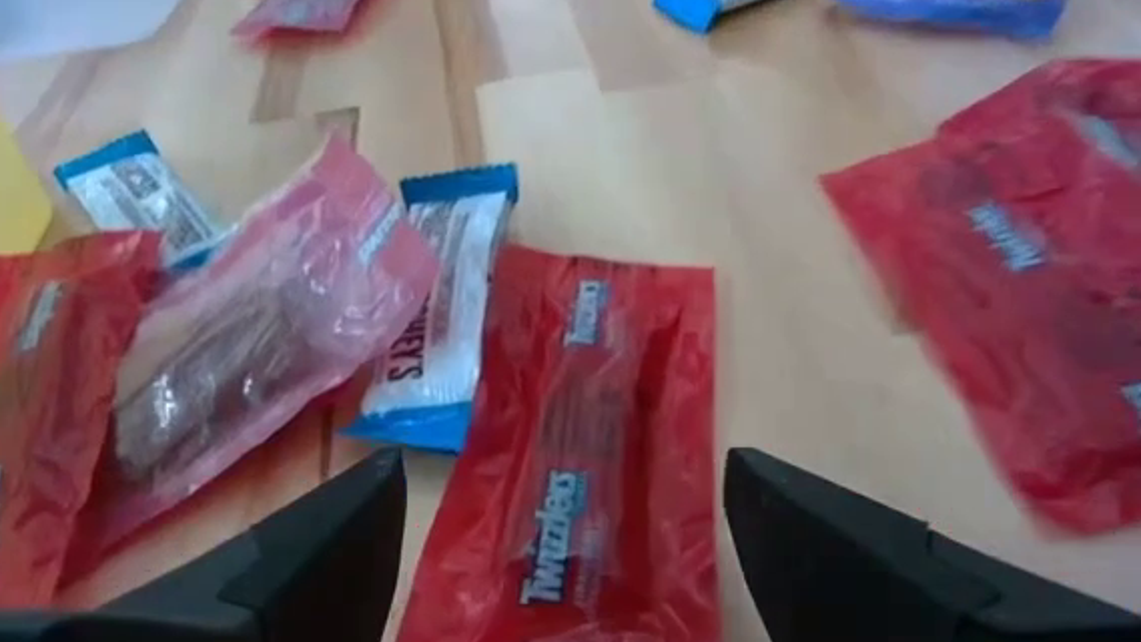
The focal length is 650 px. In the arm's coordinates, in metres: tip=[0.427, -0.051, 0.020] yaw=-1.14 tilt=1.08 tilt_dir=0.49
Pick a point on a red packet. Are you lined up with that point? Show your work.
Red packet: at (568, 494)
Spot straight below the gripper: (573, 519)
Offset right in the image ≈ -0.001 m
Offset up in the image ≈ 0.006 m
Image right, in the arm's axes = (cos(yaw), sin(yaw)) = (cos(-1.14), sin(-1.14)) = (0.418, -0.909)
Image up, in the arm's axes = (-sin(yaw), cos(yaw)) = (0.909, 0.418)
Move = offset right * image right + offset up * image up = -0.001 * (0.418, -0.909) + 0.006 * (0.909, 0.418) = (0.005, 0.003) m
Target = tip + move = (0.427, -0.051) + (0.005, 0.003) = (0.432, -0.048) m
Distance to move = sqrt(0.005^2 + 0.003^2) = 0.006 m
Lined up (within 0.02 m)? 0.006 < 0.02, so yes
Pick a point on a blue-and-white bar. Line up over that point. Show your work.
Blue-and-white bar: at (430, 307)
Spot straight below the gripper: (573, 519)
Offset right in the image ≈ -0.028 m
Offset up in the image ≈ 0.048 m
Image right, in the arm's axes = (cos(yaw), sin(yaw)) = (cos(-1.14), sin(-1.14)) = (0.418, -0.909)
Image up, in the arm's axes = (-sin(yaw), cos(yaw)) = (0.909, 0.418)
Move = offset right * image right + offset up * image up = -0.028 * (0.418, -0.909) + 0.048 * (0.909, 0.418) = (0.032, 0.046) m
Target = tip + move = (0.427, -0.051) + (0.032, 0.046) = (0.459, -0.005) m
Distance to move = sqrt(0.032^2 + 0.046^2) = 0.056 m
Lined up to begin with (within 0.02 m)? 0.056 >= 0.02, so no
